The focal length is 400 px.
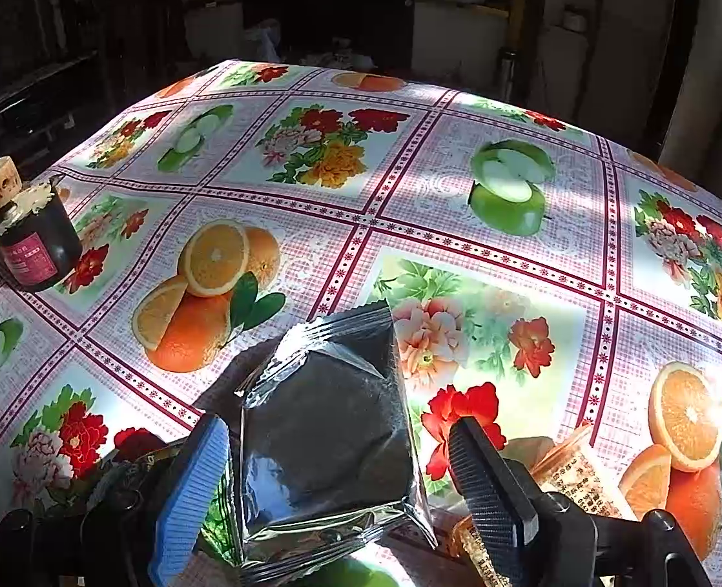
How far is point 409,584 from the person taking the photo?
0.109m

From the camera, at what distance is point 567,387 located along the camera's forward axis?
0.141m

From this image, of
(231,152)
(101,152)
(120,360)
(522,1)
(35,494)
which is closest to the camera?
(35,494)

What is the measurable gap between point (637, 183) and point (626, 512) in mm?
201

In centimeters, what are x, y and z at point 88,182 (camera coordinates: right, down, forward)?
(-24.9, -10.7, 29.4)

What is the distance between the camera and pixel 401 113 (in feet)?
0.840

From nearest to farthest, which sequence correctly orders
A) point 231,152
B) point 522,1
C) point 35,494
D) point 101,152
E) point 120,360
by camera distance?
point 35,494 → point 120,360 → point 231,152 → point 101,152 → point 522,1

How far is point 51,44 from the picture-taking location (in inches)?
74.43

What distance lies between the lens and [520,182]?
205 mm

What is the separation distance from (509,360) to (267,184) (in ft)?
0.556

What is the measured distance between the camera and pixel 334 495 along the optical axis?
11.2cm

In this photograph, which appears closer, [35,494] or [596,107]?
[35,494]

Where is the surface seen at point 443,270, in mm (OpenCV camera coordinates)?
(37, -11, 177)

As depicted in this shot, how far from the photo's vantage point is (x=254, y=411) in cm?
13.5

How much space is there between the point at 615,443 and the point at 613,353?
3.9 centimetres

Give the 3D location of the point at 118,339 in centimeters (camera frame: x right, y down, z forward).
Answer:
(-12.8, 2.3, 18.1)

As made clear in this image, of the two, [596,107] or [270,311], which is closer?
[270,311]

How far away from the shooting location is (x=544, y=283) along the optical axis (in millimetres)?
167

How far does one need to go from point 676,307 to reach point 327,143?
0.739 ft

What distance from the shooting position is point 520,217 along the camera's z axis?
0.623 ft

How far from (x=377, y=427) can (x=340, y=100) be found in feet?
0.799

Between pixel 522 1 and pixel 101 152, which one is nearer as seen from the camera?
pixel 101 152

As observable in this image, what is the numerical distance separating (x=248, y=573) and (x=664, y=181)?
12.56 inches
